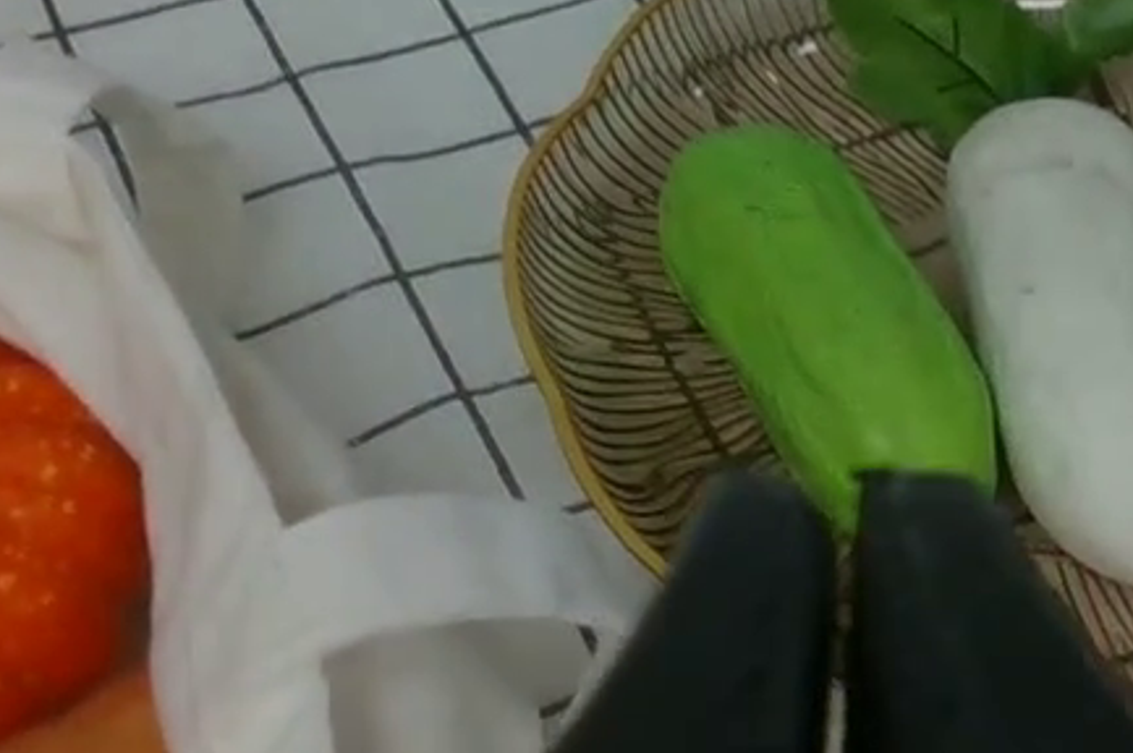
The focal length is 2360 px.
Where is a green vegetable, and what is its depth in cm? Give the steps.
Location: (807, 294)
Opposite edges: (741, 377), (914, 270)
Apparent size = √((914 − 741)² + (377 − 270)²) = 203 px
True size ≈ 4.3 cm
Distance from the camera = focal length × true size / apparent size = 2360 × 4.3 / 203 = 50.0 cm
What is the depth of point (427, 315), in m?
0.537
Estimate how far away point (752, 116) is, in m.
0.567
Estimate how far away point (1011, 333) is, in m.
0.492
